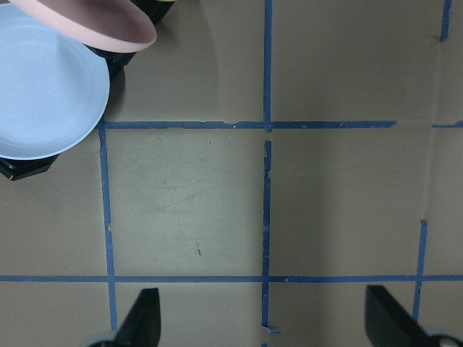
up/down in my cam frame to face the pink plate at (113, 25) up
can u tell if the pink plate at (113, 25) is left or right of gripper left
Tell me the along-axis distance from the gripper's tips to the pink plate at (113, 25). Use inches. 9.3 inches
